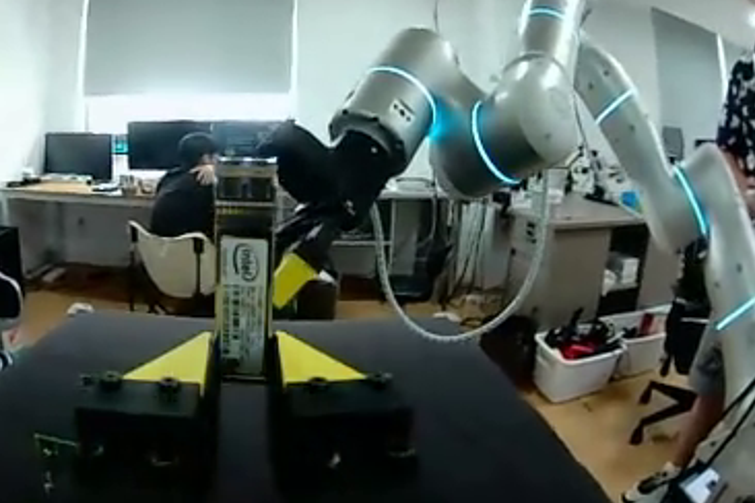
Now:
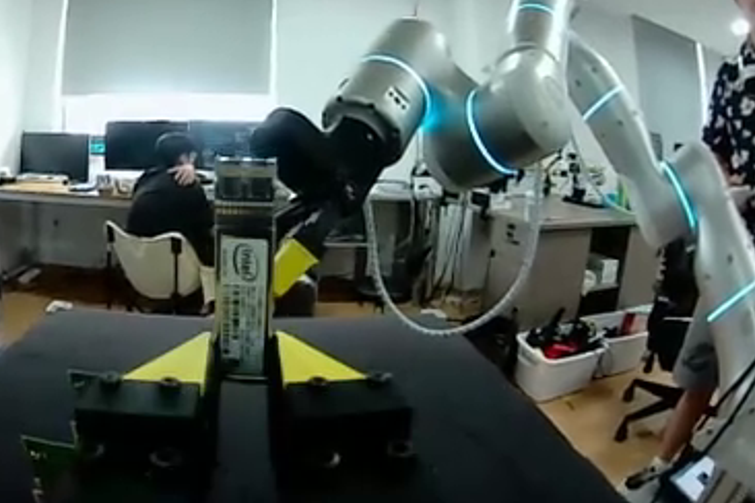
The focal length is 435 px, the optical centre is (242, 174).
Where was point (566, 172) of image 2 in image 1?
[587, 169]
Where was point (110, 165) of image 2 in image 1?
[133, 165]
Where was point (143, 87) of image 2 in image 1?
[165, 87]
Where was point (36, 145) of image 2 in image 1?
[59, 145]
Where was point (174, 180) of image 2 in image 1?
[196, 180]
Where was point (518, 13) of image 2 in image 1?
[529, 18]
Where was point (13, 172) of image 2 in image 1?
[37, 172]
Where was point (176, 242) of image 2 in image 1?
[198, 242]
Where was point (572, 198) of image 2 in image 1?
[593, 196]
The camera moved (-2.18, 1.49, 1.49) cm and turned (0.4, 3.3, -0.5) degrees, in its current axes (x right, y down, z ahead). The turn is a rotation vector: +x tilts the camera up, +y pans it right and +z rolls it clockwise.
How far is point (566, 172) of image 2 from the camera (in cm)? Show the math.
Match in image 1: (587, 169)
Lens distortion: too large to triangulate
Estimated depth ≈ 239.3 cm
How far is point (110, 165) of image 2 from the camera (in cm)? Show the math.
Match in image 1: (133, 165)
Lens distortion: small
With the camera's turn undone = (133, 165) rotated by (-0.4, -3.3, 0.5) degrees = (106, 167)
Disparity in x = 106 - 110 = -4 px, too small to triangulate
Estimated depth ≈ 290.4 cm
